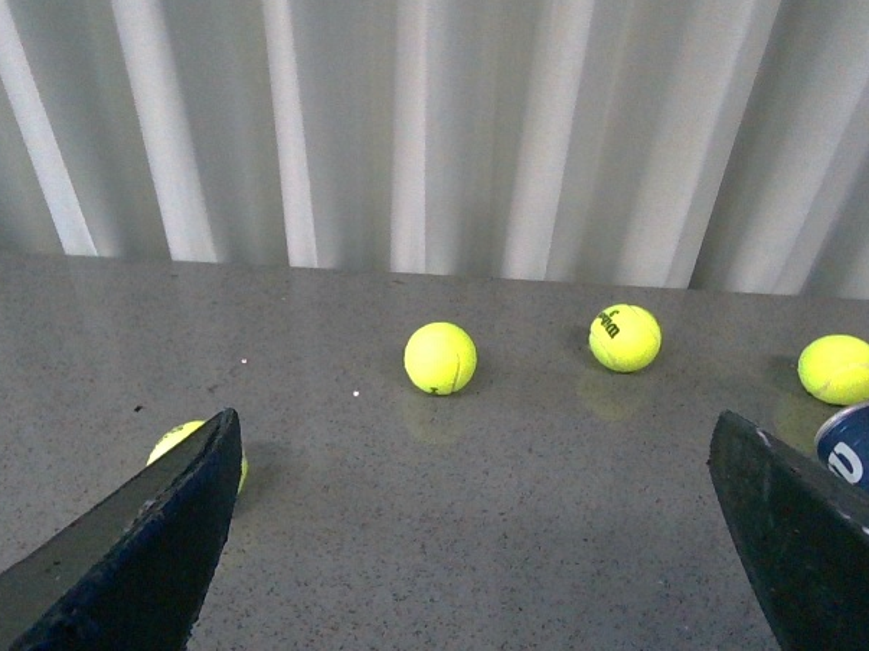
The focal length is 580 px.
Question: Please give the three-axis offset from the jaws to the can.
Answer: right by 29.3 cm, then down by 20.9 cm, then forward by 22.4 cm

